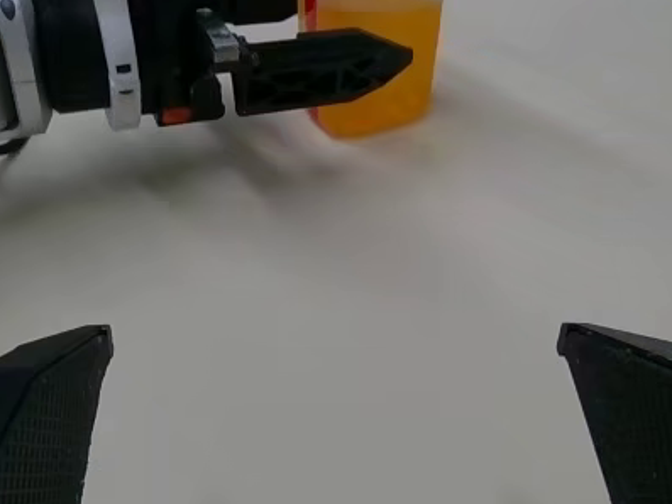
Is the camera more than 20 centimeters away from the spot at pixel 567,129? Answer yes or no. yes
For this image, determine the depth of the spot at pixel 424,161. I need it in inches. 11.3 inches
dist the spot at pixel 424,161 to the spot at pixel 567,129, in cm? 6.5 centimeters
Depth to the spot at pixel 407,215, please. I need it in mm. 260 millimeters
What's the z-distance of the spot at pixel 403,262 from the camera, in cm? 24.0 centimeters
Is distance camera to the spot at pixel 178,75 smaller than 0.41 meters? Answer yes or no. yes
